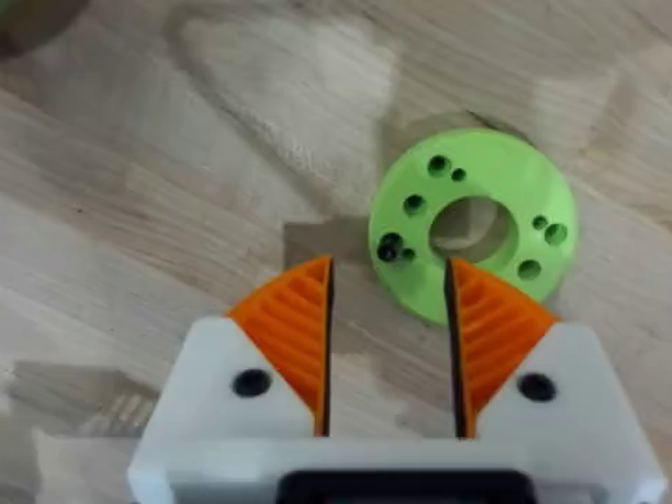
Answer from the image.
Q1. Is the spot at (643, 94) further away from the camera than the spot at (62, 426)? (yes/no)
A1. No

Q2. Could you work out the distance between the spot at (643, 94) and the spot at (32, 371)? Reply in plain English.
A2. It comes to 32.3 cm.

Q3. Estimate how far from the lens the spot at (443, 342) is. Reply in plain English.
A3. Somewhere near 25.3 cm.

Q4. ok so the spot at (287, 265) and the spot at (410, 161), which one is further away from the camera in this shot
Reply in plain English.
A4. Looks like the spot at (287, 265).

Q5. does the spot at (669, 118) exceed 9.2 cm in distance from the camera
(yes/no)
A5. Yes

